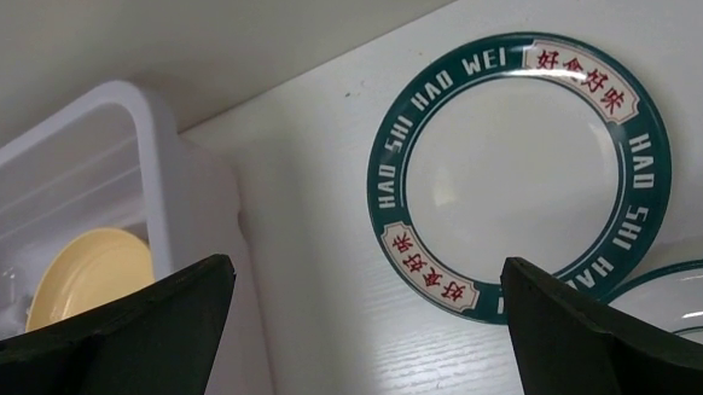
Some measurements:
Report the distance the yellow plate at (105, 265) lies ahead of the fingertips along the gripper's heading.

15.3 cm in the pointing direction.

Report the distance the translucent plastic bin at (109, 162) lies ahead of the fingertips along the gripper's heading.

18.6 cm in the pointing direction.

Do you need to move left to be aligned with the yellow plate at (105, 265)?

yes

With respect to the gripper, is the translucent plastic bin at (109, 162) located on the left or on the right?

Easy: left.

